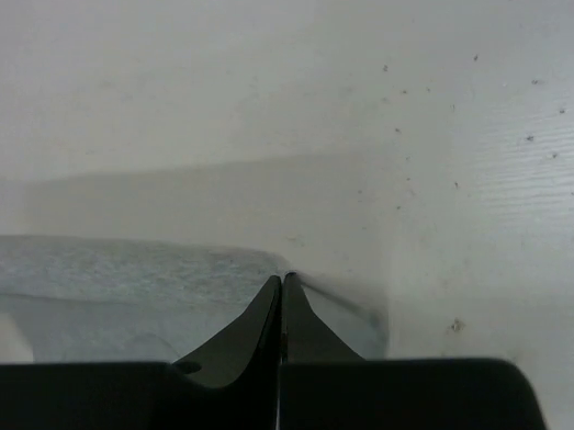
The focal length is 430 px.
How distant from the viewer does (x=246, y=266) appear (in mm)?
316

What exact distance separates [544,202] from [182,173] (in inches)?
10.21

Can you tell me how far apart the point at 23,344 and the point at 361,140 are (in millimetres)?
415

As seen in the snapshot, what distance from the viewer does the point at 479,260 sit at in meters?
0.23

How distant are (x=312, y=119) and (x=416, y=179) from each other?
8.5 cm

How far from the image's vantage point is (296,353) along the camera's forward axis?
0.08m

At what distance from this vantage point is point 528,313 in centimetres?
22.0

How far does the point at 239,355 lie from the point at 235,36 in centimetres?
30.5

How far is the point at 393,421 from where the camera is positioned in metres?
0.03

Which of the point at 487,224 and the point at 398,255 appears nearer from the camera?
the point at 487,224

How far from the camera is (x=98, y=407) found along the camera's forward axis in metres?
0.03

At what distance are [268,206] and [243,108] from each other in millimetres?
79

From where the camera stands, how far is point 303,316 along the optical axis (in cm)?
10.5

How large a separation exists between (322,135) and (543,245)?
0.15m

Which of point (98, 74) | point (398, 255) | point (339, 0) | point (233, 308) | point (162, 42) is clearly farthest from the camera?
point (98, 74)

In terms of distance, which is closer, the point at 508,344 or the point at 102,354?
the point at 508,344

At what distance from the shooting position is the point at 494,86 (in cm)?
23.6

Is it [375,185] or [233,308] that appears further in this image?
[233,308]

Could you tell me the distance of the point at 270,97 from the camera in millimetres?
315

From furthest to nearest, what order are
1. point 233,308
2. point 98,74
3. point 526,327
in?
point 98,74 > point 233,308 > point 526,327

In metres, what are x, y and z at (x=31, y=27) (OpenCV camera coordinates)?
(-0.288, -0.211, 0.495)

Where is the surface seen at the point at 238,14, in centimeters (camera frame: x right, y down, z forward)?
(-3.7, -15.4, 33.6)

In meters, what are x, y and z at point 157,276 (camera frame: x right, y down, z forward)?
(-0.107, 0.051, 0.358)
